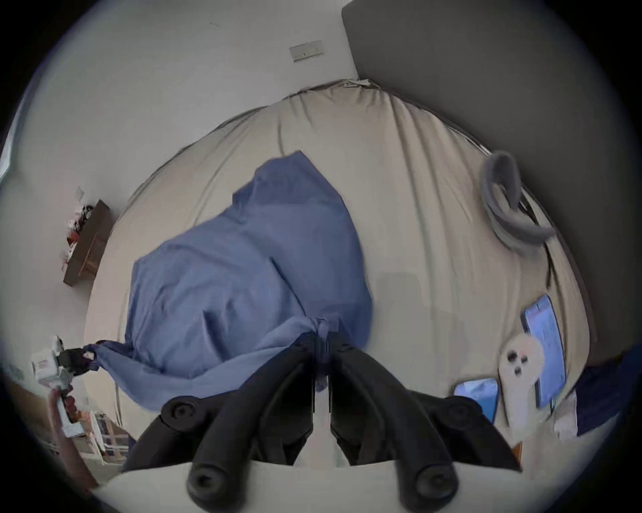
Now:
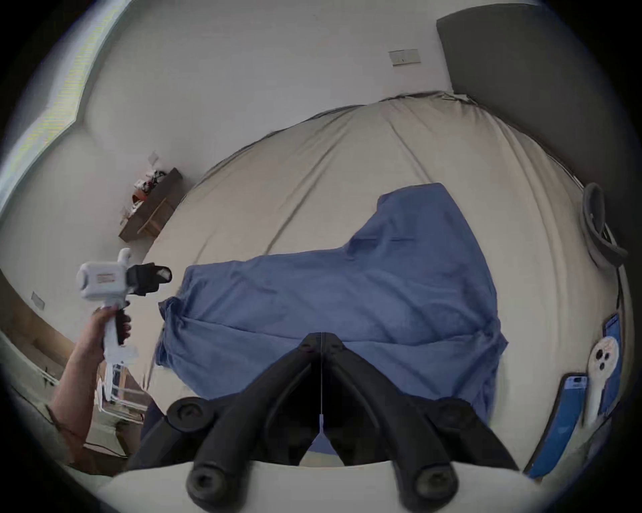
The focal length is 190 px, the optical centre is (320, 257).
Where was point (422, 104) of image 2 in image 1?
[320, 96]
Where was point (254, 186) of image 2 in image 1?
[162, 212]
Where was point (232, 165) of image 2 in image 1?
[149, 188]
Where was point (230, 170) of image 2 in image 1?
[147, 195]
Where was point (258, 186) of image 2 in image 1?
[164, 212]
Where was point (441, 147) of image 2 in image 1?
[317, 141]
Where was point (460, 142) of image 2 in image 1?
[339, 131]
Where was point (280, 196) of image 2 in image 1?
[177, 222]
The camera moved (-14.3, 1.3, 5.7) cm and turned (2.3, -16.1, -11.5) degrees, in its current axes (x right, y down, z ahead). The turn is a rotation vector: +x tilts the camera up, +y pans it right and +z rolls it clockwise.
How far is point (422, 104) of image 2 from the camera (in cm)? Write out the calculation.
In image 1: (320, 96)
Lens distortion: too large to triangulate
Depth ≈ 62.9 cm
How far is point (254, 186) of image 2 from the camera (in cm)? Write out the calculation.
In image 1: (162, 212)
Lens distortion: too large to triangulate
Depth ≈ 63.0 cm
